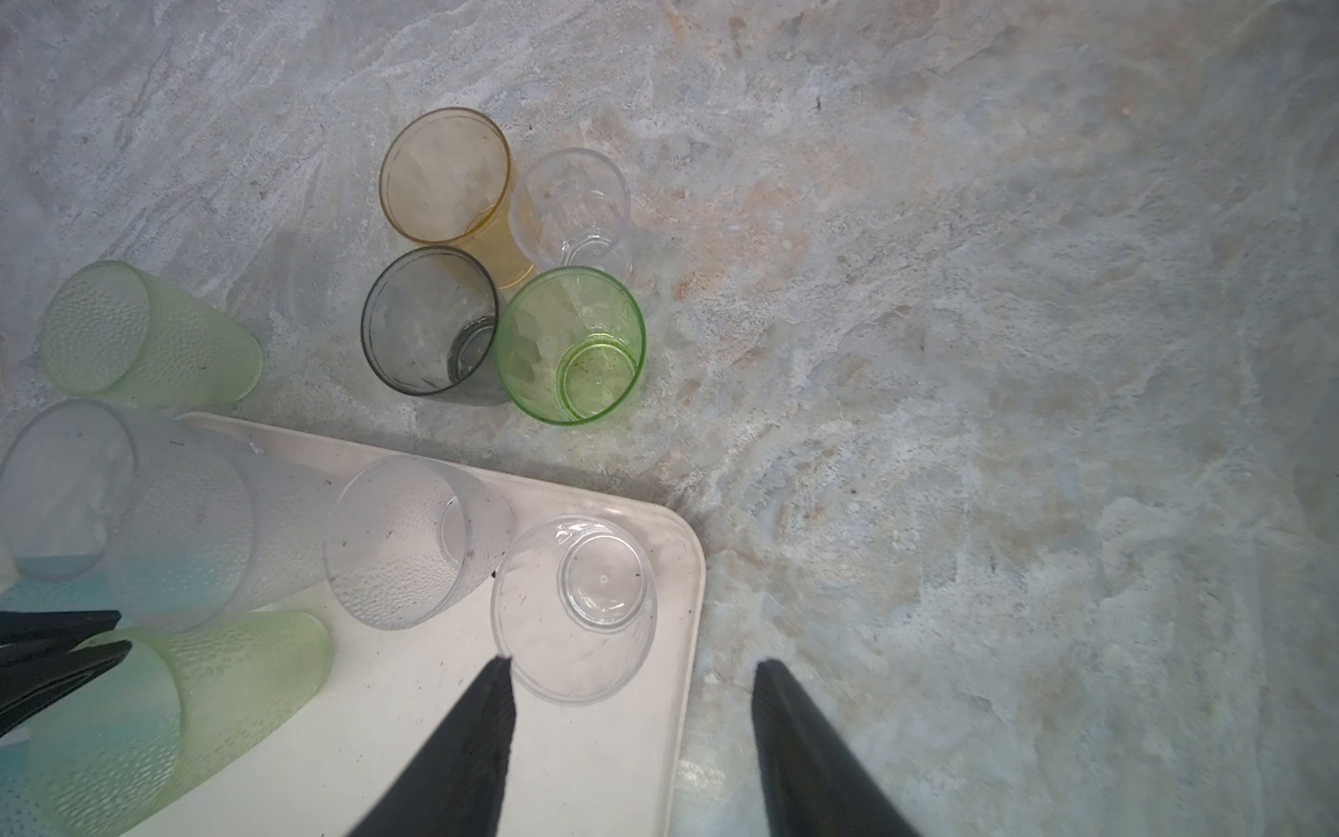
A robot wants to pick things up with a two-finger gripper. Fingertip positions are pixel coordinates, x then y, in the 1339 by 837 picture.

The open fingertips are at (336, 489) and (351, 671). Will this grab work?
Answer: No

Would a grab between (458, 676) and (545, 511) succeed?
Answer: No

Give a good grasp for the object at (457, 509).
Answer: [[426, 444], [435, 633]]

